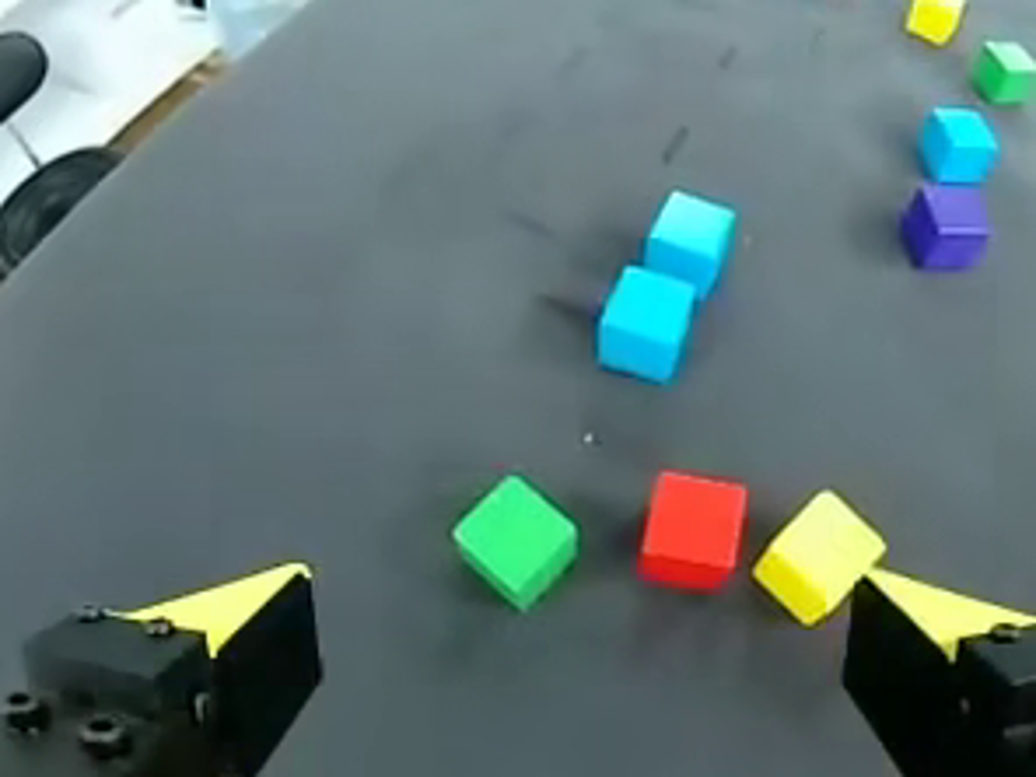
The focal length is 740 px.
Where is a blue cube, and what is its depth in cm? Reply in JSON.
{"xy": [652, 309], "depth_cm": 28.4}
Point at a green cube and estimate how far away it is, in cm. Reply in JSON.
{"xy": [519, 540], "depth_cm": 23.0}
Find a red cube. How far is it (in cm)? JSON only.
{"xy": [691, 547], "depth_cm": 22.8}
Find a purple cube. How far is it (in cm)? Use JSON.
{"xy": [946, 222], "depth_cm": 31.1}
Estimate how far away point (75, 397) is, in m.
0.292
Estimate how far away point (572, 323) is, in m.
0.316
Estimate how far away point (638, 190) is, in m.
0.363
